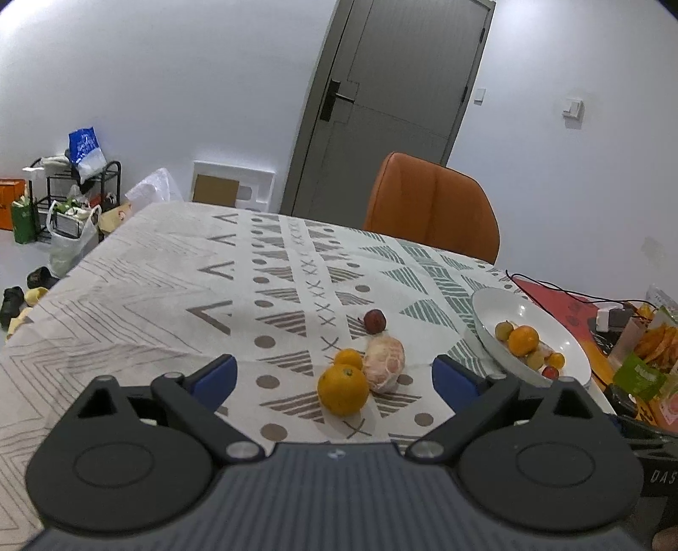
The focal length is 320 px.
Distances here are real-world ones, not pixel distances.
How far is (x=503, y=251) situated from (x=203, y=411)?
141.6cm

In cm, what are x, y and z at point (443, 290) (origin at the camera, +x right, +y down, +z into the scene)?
(16.3, 1.1, 46.0)

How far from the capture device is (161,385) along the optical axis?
83mm

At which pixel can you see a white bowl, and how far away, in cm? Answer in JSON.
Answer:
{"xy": [500, 302], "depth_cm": 42.5}

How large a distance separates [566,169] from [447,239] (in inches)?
24.25

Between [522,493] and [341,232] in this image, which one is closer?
[522,493]

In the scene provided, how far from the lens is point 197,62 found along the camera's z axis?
4.049 feet

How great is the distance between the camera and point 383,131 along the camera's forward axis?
1.60 meters

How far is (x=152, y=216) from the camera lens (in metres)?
0.42

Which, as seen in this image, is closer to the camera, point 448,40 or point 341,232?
point 341,232

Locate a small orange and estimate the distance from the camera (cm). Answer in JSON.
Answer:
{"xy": [348, 358], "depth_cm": 25.7}

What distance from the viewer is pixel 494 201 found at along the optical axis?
1.32 meters

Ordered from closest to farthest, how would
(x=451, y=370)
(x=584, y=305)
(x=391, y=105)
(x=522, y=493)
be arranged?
(x=522, y=493) → (x=451, y=370) → (x=584, y=305) → (x=391, y=105)

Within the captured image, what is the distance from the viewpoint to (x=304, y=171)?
1657mm

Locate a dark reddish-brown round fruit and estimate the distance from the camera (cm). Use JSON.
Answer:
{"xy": [375, 320], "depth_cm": 32.1}

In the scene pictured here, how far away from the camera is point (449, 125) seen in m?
1.63

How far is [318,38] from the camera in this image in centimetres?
127.7

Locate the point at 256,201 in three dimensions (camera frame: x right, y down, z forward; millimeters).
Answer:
(-442, -455, 1675)

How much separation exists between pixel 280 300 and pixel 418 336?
6.15 inches

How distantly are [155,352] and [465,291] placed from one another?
0.44 metres
